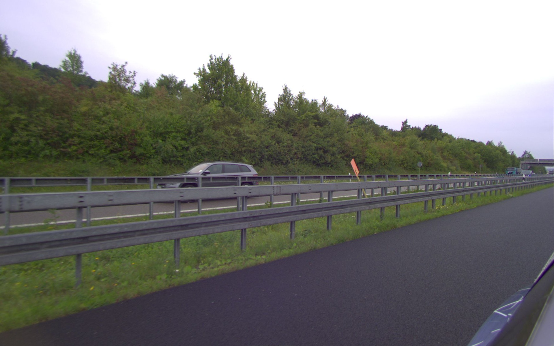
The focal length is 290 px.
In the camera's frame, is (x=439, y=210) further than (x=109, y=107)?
No

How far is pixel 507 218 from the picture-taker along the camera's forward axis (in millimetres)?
9200

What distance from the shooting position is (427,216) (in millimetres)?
9056

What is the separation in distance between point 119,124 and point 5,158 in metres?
6.06

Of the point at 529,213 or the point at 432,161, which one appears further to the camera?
the point at 432,161

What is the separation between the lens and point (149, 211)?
29.0 ft

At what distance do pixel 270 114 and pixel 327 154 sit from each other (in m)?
7.78

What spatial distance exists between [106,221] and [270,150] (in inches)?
880

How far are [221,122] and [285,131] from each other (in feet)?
26.3

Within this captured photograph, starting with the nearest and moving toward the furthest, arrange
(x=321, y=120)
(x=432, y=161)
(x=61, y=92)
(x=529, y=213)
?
(x=529, y=213) < (x=61, y=92) < (x=321, y=120) < (x=432, y=161)

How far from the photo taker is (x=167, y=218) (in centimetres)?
742

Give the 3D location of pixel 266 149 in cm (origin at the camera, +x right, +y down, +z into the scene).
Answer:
(-68, -183, 2708)

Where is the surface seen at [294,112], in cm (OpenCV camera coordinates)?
(237, -631, 3253)

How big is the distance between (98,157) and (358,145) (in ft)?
106

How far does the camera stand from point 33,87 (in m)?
17.3

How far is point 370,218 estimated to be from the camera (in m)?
8.95

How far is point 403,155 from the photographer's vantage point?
4676cm

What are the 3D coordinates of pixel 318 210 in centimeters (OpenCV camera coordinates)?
(101, 87, 639)

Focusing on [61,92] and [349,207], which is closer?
[349,207]

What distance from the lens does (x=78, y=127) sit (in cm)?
1786

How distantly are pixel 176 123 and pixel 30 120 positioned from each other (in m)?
8.73

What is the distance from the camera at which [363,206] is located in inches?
295

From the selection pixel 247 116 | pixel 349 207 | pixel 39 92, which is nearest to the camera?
pixel 349 207
